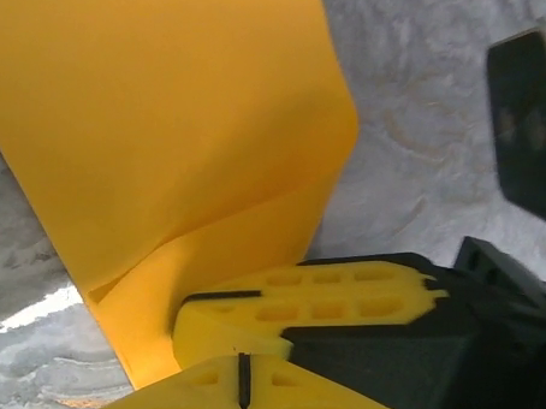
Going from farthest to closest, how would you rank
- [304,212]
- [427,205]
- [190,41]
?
[427,205]
[304,212]
[190,41]

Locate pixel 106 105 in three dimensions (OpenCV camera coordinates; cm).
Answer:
(-3.7, -2.2, 10.2)

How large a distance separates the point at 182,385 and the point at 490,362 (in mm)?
63

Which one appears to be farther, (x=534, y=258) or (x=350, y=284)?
(x=534, y=258)

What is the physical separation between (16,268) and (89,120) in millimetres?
36

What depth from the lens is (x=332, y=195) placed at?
16.1 cm

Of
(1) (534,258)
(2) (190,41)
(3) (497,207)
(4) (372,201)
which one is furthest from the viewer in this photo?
(1) (534,258)

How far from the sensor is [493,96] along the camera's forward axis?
0.13 meters

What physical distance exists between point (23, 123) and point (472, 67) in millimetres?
177

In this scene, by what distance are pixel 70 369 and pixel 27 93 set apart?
6.6 centimetres

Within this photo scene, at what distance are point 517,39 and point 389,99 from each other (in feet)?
0.19

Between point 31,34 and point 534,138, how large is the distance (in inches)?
4.32

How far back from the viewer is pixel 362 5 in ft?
0.49

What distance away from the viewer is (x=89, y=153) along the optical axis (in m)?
0.10

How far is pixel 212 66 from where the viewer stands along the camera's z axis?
0.12m

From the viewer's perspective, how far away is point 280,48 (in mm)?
131

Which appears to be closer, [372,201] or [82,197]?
[82,197]

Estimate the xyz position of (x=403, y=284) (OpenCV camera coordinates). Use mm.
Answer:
(32, 20, 121)

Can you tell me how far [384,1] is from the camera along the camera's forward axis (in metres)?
0.15

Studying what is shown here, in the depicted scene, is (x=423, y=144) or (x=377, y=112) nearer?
(x=377, y=112)

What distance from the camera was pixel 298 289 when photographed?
0.409 feet

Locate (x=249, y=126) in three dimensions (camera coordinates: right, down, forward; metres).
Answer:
(-0.007, -0.021, 0.128)

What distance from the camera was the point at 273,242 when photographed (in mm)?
144
